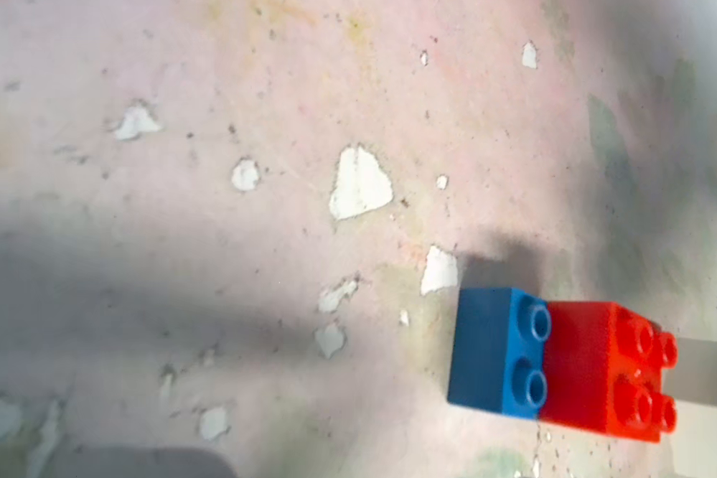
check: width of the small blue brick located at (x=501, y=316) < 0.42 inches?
No.

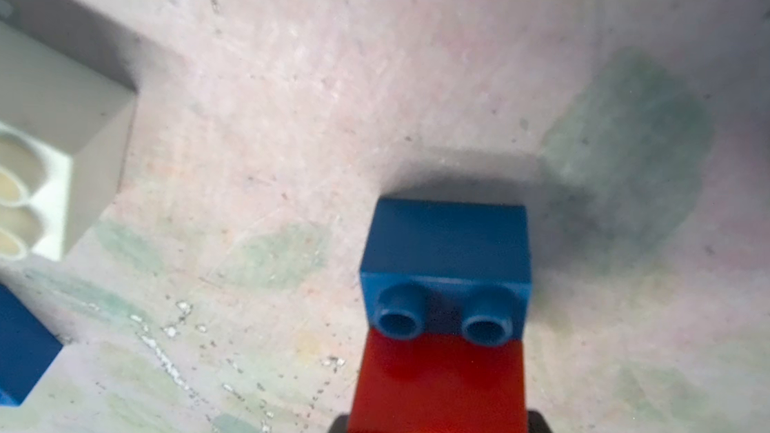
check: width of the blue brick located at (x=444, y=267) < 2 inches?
Yes.

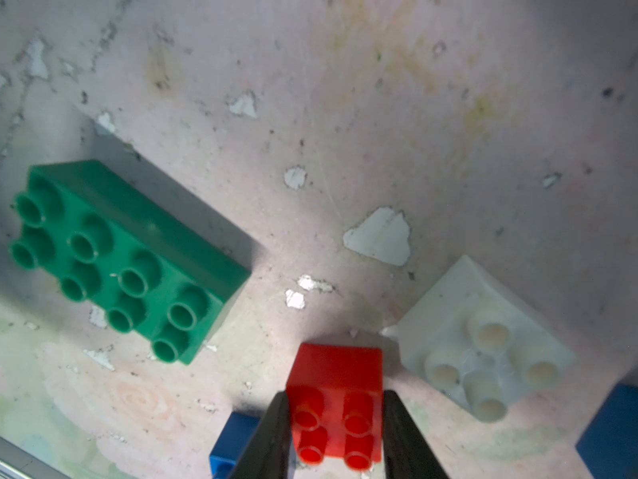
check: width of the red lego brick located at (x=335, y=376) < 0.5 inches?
No.

